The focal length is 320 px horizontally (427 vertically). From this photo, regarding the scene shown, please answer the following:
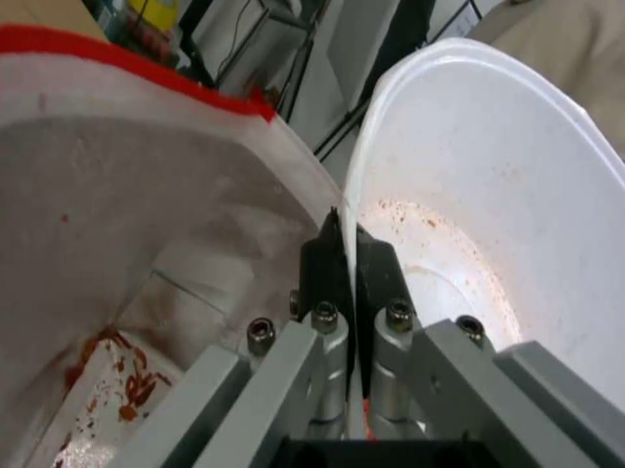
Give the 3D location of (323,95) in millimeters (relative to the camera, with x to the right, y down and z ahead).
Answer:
(68, -844, 2556)

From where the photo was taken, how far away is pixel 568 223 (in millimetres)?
189

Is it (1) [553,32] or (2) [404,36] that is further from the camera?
(2) [404,36]

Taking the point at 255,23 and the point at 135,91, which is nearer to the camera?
the point at 135,91

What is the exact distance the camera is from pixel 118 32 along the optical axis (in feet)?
2.521

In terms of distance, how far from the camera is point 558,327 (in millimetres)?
200

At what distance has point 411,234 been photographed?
0.668ft

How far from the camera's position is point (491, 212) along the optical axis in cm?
20.4

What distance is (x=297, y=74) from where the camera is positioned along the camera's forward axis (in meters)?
2.255

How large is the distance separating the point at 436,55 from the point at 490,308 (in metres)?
0.132

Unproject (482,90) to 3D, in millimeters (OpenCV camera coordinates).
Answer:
(88, -57, 166)

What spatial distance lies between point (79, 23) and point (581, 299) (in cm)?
70.5

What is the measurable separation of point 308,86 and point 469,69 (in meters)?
2.547

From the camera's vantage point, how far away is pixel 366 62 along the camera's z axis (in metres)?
1.379

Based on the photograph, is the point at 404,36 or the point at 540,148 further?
the point at 404,36

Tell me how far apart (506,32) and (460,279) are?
0.617 m

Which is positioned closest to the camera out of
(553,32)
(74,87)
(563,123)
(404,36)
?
(74,87)

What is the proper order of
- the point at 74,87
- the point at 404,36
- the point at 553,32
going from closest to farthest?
the point at 74,87, the point at 553,32, the point at 404,36

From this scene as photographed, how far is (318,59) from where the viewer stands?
248.6 centimetres

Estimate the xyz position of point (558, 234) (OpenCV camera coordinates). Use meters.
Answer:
(0.150, 0.000, 0.193)

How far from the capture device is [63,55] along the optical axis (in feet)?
0.390

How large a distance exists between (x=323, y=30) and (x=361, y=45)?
1084mm

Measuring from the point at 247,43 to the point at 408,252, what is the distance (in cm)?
159.1
